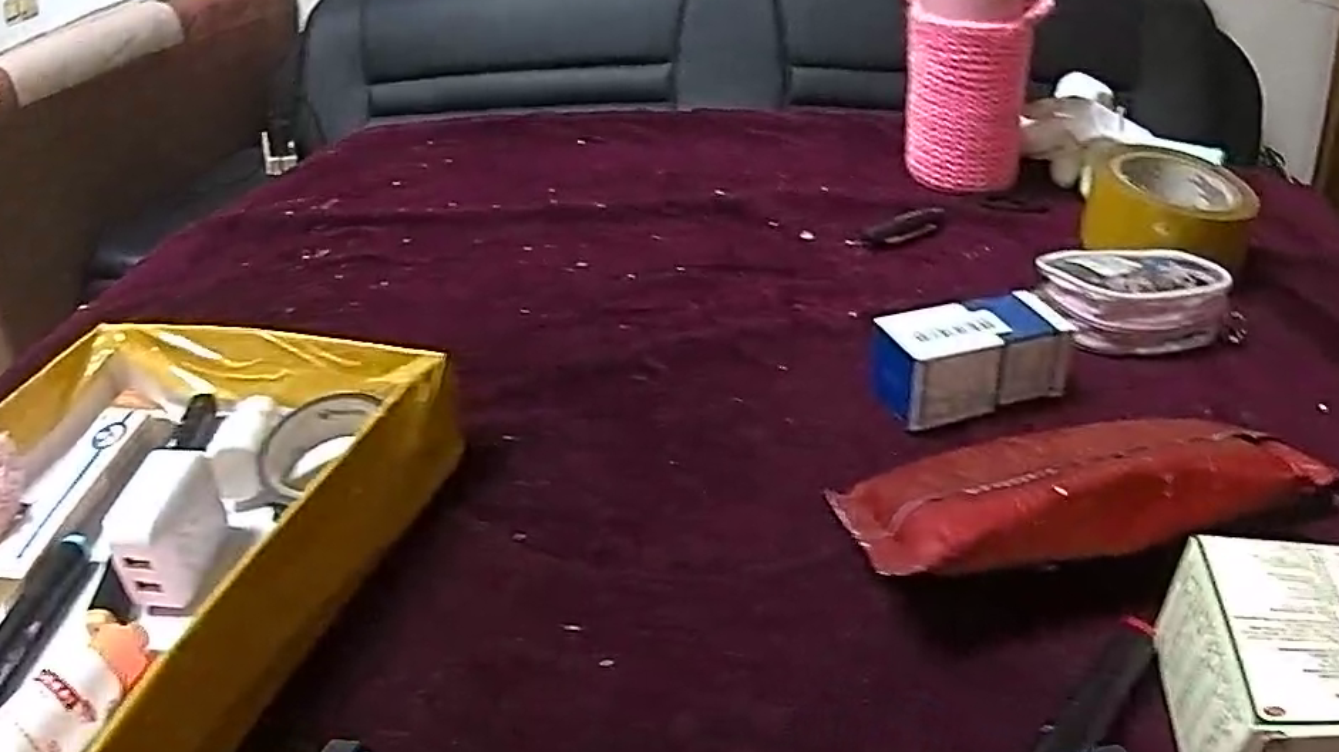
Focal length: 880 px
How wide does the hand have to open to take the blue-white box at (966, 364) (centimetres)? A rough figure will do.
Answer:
5 cm
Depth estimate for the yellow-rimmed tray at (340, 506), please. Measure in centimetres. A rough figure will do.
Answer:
26 cm
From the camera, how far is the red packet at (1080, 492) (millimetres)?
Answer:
234 mm
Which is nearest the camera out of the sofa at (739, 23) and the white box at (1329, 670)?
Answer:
the white box
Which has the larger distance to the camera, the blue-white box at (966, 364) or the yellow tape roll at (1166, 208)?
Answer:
the yellow tape roll
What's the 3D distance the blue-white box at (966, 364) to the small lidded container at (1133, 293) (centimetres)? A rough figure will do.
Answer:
11 cm
